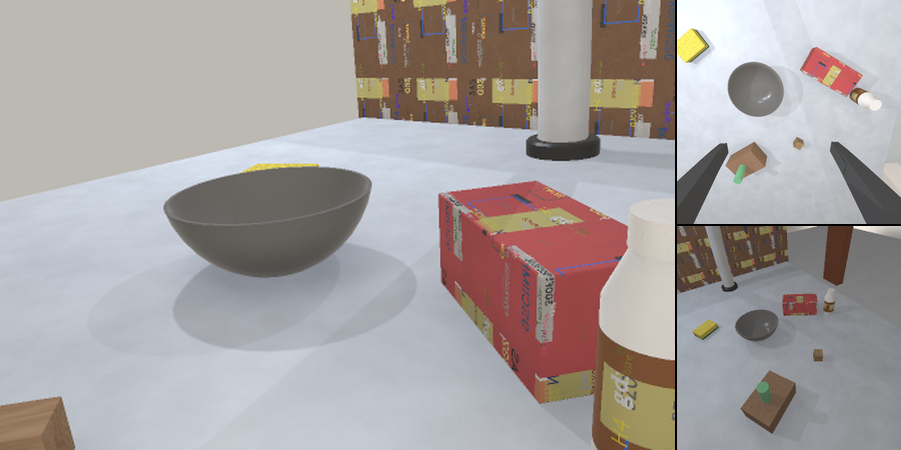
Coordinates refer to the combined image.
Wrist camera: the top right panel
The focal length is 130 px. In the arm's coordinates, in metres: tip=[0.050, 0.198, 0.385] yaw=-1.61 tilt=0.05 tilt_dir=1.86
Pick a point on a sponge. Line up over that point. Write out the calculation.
Sponge: pixel (690, 45)
Going straight down, the gripper lands at: (784, 78)
Gap right in the image ≈ -0.273 m
Gap up in the image ≈ 0.095 m
Image right, in the arm's axes = (cos(yaw), sin(yaw)) = (cos(-1.61), sin(-1.61)) = (-0.039, -0.999)
Image up, in the arm's axes = (-sin(yaw), cos(yaw)) = (0.999, -0.039)
Move = gap right × image right + gap up × image up = -0.273 × (-0.039, -0.999) + 0.095 × (0.999, -0.039) = (0.106, 0.269) m
Goal = tip + move = (0.050, 0.198) + (0.106, 0.269) = (0.156, 0.467) m
Length of the move = √(0.106² + 0.269²) = 0.289 m
Lined up before the move (within 0.02 m)? 0.289 ≥ 0.02, so no
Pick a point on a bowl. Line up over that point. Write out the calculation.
Bowl: pixel (755, 89)
Going straight down, the gripper lands at: (784, 78)
Gap right in the image ≈ -0.098 m
Gap up in the image ≈ -0.038 m
Image right, in the arm's axes = (cos(yaw), sin(yaw)) = (cos(-1.61), sin(-1.61)) = (-0.039, -0.999)
Image up, in the arm's axes = (-sin(yaw), cos(yaw)) = (0.999, -0.039)
Move = gap right × image right + gap up × image up = -0.098 × (-0.039, -0.999) + (-0.038) × (0.999, -0.039) = (-0.034, 0.099) m
Goal = tip + move = (0.050, 0.198) + (-0.034, 0.099) = (0.016, 0.297) m
Length of the move = √((-0.034)² + 0.099²) = 0.105 m
Lined up before the move (within 0.02 m)? 0.105 ≥ 0.02, so no
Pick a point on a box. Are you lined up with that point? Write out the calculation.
Box: pixel (830, 71)
Going straight down, the gripper lands at: (784, 78)
Gap right in the image ≈ 0.126 m
Gap up in the image ≈ 0.030 m
Image right, in the arm's axes = (cos(yaw), sin(yaw)) = (cos(-1.61), sin(-1.61)) = (-0.039, -0.999)
Image up, in the arm's axes = (-sin(yaw), cos(yaw)) = (0.999, -0.039)
Move = gap right × image right + gap up × image up = 0.126 × (-0.039, -0.999) + 0.030 × (0.999, -0.039) = (0.025, -0.127) m
Goal = tip + move = (0.050, 0.198) + (0.025, -0.127) = (0.075, 0.071) m
Length of the move = √(0.025² + (-0.127)²) = 0.129 m
Lined up (within 0.02 m)? 0.129 ≥ 0.02, so no
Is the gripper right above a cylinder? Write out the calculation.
Cylinder: pixel (739, 174)
Going straight down, the gripper lands at: (784, 78)
Gap right in the image ≈ -0.151 m
Gap up in the image ≈ -0.315 m
Image right, in the arm's axes = (cos(yaw), sin(yaw)) = (cos(-1.61), sin(-1.61)) = (-0.039, -0.999)
Image up, in the arm's axes = (-sin(yaw), cos(yaw)) = (0.999, -0.039)
Move = gap right × image right + gap up × image up = -0.151 × (-0.039, -0.999) + (-0.315) × (0.999, -0.039) = (-0.309, 0.163) m
Goal = tip + move = (0.050, 0.198) + (-0.309, 0.163) = (-0.259, 0.361) m
Length of the move = √((-0.309)² + 0.163²) = 0.349 m
Lined up (within 0.02 m)? 0.349 ≥ 0.02, so no
